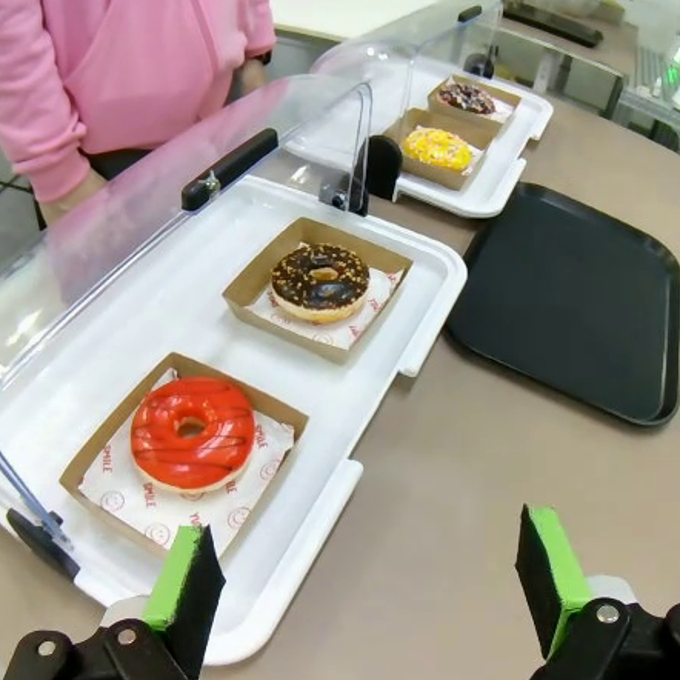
Q1. Leave the rightmost of the two items and take the other. Which one gets taken, the crumb-topped chocolate donut @ (322, 277) or the yellow donut @ (437, 146)?
A. the crumb-topped chocolate donut
B. the yellow donut
A1. A

Q2. If you crop this photo a little at a time from the bottom edge, which of the red donut @ (191, 423) or the crumb-topped chocolate donut @ (322, 277) gets cut off first?
A. the red donut
B. the crumb-topped chocolate donut
A2. A

Q3. Tap the crumb-topped chocolate donut @ (322, 277) on its left side, camera view. Does the crumb-topped chocolate donut @ (322, 277) end up closer or farther, relative to the yellow donut @ (437, 146)?
A. closer
B. farther
A3. A

Q4. If a level laser beam moves downward across the image from its top, which of the red donut @ (191, 423) or the crumb-topped chocolate donut @ (322, 277) does it cross first?
A. the red donut
B. the crumb-topped chocolate donut
A4. B

Q5. Rotating the image by a full turn, which half holds the white display tray @ (163, 306), right or left?
A. right
B. left
A5. B

